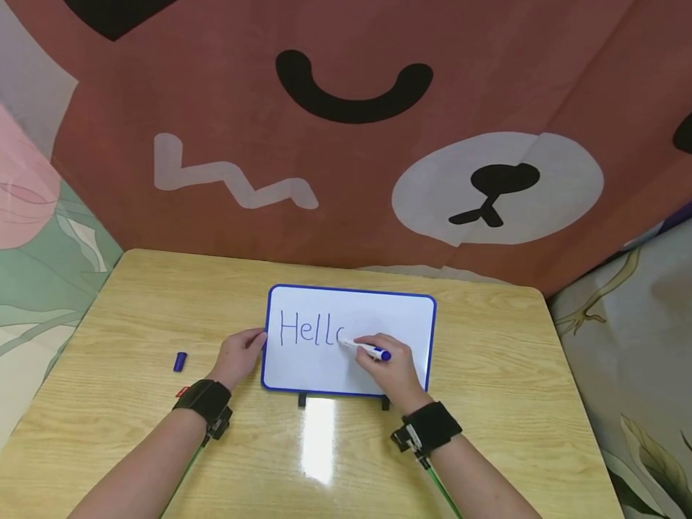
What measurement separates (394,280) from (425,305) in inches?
8.82

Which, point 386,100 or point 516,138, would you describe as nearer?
point 386,100

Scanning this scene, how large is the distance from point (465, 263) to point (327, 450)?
197.8cm

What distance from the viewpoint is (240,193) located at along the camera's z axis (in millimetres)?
594

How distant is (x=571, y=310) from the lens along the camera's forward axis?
2.540 ft

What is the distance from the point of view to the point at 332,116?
0.454 meters

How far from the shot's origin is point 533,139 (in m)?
0.477

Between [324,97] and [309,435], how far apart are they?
2.468m

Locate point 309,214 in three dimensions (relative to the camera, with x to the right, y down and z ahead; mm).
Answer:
(-68, -92, 624)

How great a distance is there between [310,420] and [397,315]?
218.3 cm

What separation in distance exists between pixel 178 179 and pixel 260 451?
53.2 centimetres

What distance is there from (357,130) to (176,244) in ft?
1.747

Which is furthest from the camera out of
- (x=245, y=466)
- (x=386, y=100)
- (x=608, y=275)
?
(x=608, y=275)

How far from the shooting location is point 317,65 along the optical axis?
1.284 ft

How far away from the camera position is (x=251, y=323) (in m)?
0.717

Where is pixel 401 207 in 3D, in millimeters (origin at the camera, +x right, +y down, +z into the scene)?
(100, -103, 613)

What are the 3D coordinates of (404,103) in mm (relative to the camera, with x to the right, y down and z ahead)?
(74, -221, 435)

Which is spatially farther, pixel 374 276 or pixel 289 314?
pixel 374 276

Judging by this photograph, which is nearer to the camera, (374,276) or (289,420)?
(289,420)

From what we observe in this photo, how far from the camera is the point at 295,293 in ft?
1.971

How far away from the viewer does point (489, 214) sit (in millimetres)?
620

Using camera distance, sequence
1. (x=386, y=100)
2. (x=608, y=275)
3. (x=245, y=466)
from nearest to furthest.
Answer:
1. (x=386, y=100)
2. (x=245, y=466)
3. (x=608, y=275)

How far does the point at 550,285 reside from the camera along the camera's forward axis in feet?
2.656
